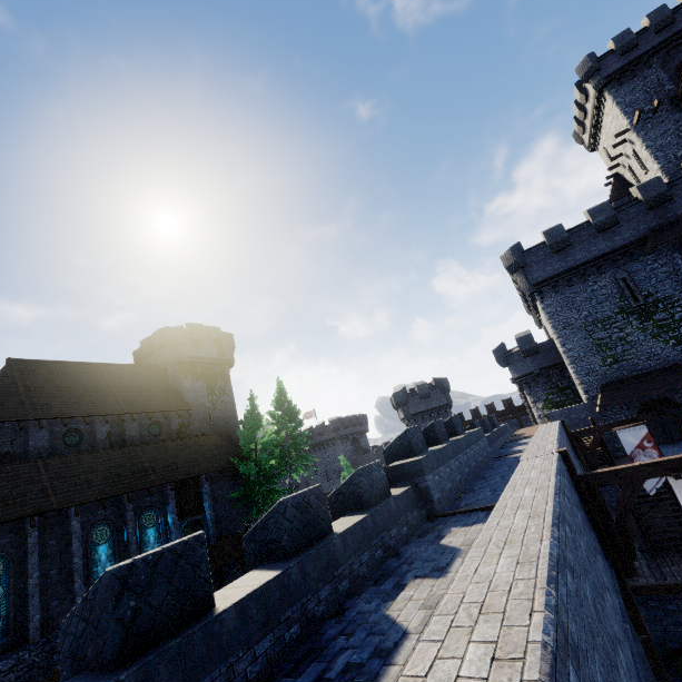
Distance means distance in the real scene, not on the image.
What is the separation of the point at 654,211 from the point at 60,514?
42.0 meters

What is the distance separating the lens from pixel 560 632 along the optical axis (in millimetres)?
2673

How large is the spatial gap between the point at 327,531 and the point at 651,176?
40.1 m

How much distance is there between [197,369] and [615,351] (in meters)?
35.4

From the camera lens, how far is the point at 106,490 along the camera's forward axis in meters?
22.5

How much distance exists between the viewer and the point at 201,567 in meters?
4.94

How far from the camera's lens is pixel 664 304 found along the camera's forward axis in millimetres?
23778

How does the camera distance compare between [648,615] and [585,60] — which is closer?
[648,615]

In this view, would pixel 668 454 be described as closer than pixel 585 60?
Yes

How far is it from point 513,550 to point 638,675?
343 centimetres

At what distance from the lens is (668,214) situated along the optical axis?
2385 centimetres

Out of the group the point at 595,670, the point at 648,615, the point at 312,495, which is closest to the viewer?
the point at 595,670

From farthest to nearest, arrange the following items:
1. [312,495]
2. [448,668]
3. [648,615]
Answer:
[648,615] > [312,495] > [448,668]

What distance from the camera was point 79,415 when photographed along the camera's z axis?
25.2 metres

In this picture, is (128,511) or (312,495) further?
(128,511)

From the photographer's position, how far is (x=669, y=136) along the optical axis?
1141 inches

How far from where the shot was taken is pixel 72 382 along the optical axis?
2764 centimetres

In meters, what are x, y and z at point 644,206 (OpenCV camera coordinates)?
(20.78, -9.21, 24.51)

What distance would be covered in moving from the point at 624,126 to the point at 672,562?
111 ft

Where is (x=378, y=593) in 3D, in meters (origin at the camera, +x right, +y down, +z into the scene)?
(0.68, 4.58, 6.48)

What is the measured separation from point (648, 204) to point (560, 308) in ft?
27.8

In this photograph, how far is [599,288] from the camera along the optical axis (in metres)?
25.7

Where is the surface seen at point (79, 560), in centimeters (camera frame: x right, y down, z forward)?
(-1473, 1235, 1998)
